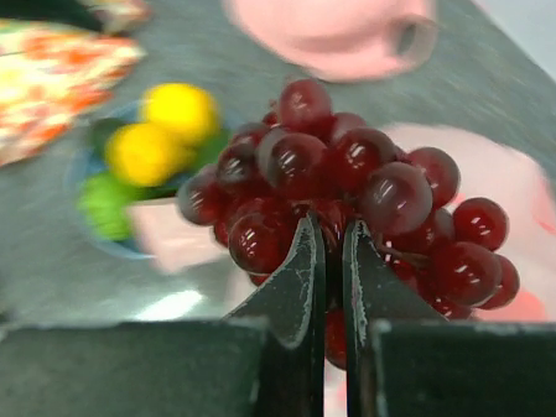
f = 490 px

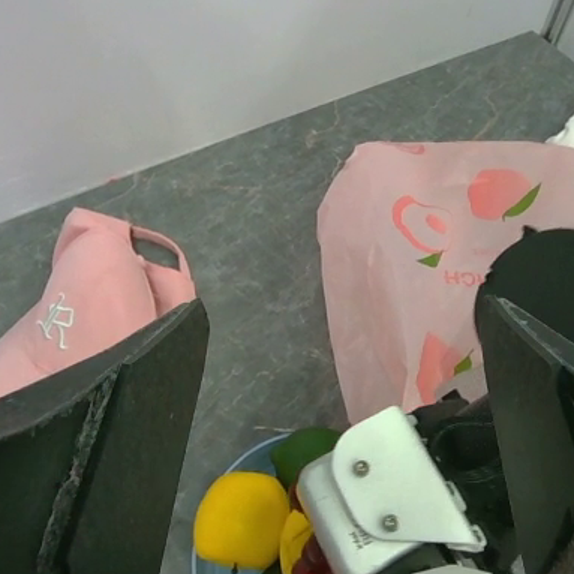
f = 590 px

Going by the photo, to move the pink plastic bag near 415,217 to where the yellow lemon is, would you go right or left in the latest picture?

left

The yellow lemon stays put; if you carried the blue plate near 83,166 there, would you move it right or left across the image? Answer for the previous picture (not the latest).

right

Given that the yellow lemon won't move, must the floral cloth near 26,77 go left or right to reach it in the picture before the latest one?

right

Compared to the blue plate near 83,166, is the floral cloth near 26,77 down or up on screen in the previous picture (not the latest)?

up

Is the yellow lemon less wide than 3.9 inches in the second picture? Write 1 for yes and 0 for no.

1

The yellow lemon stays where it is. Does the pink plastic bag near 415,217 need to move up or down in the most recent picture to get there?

down

